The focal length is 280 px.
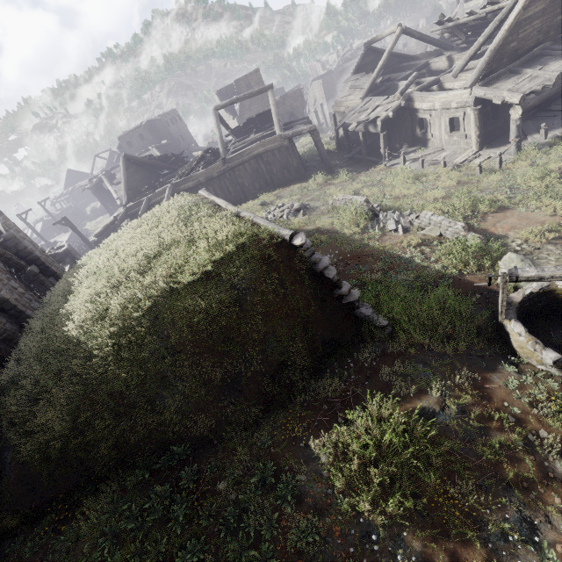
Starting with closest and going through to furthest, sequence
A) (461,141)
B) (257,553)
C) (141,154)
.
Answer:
(257,553)
(461,141)
(141,154)

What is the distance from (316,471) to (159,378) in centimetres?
320

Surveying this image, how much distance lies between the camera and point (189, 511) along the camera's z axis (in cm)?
425

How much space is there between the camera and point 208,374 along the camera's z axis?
17.6 ft

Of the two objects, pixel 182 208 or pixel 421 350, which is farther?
pixel 182 208

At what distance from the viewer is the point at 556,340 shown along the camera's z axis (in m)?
5.40

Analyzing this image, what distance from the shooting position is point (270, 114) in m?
26.0

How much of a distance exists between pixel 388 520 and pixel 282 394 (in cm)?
252

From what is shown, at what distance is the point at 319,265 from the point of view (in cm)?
591

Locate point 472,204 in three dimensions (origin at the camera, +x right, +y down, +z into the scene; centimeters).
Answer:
(741, -297, 1085)

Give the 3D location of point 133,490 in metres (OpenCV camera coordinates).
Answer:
(-2.49, 3.55, 4.77)

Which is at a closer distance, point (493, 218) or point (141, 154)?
point (493, 218)

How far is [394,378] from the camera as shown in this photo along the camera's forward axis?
17.9 feet

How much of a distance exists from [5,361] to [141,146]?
4204 centimetres

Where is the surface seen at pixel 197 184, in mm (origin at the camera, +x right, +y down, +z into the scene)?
(-6463, -7410, 21656)

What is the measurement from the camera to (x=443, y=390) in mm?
5176

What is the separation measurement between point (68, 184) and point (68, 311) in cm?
7147

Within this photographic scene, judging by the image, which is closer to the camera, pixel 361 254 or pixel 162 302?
pixel 162 302

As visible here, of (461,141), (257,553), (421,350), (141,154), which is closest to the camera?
(257,553)

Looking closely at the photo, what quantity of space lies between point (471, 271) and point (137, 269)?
8748 mm

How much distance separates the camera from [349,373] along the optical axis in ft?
19.4

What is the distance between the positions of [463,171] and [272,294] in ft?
47.4

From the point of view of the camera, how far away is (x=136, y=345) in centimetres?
534
